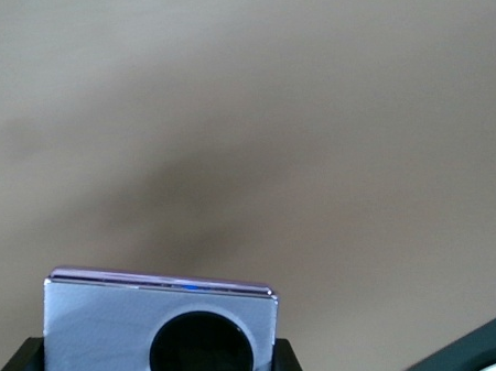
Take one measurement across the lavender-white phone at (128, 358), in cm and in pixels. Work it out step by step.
Real span ≈ 7.1 cm
Opposite edges: (46, 358), (271, 360)
Span in the image = √((271 − 46)² + (360 − 358)²) = 225 px
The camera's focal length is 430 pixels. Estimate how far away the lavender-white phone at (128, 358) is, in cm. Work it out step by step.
Depth = focal length × real span ÷ span in the image = 430 × 7.1 ÷ 225 = 13.6 cm
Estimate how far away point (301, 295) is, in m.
0.378
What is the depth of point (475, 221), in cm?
36.9
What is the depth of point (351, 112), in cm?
33.0
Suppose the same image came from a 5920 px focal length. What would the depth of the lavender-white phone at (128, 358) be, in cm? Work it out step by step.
Depth = focal length × real span ÷ span in the image = 5920 × 7.1 ÷ 225 = 186.8 cm
